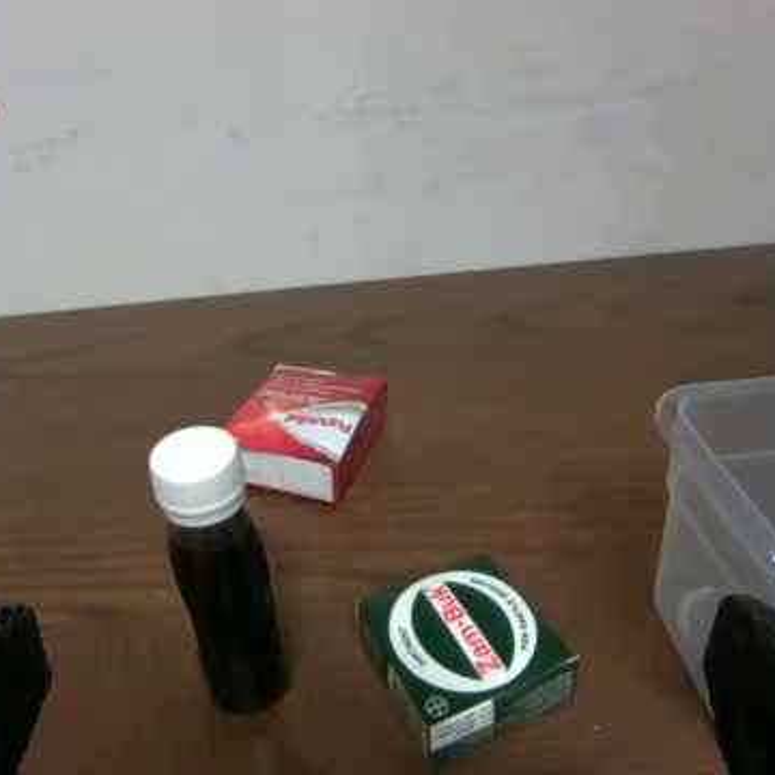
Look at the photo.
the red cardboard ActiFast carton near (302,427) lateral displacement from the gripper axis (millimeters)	left 30
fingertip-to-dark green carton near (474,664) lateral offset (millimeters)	right 42
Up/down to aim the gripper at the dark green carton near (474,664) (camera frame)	down
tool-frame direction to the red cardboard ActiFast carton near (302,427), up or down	down
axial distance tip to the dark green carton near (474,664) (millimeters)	111
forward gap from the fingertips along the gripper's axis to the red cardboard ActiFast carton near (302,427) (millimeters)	254
